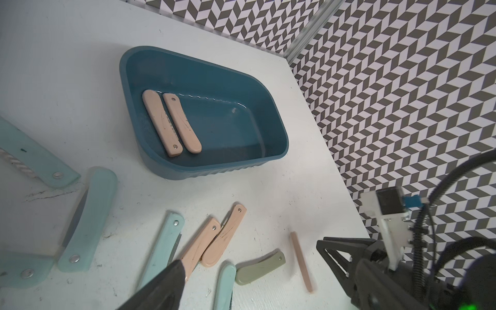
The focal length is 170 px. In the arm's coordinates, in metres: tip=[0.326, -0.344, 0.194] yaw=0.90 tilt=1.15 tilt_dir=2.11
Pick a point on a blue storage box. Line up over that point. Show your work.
Blue storage box: pixel (230, 109)
Going straight down, the gripper lands at: (174, 272)
Gap right in the image ≈ 0.037 m
Gap up in the image ≈ 0.283 m
Image right, in the arm's axes = (cos(yaw), sin(yaw)) = (cos(0.90), sin(0.90)) = (0.622, 0.783)
Image up, in the arm's axes = (-sin(yaw), cos(yaw)) = (-0.783, 0.622)
Move = gap right × image right + gap up × image up = 0.037 × (0.622, 0.783) + 0.283 × (-0.783, 0.622) = (-0.199, 0.205) m
New position = tip + move = (0.326, -0.344) + (-0.199, 0.205) = (0.127, -0.139) m
Length of the move = √((-0.199)² + 0.205²) = 0.286 m
Already lined up (within 0.02 m)? 0.286 ≥ 0.02, so no
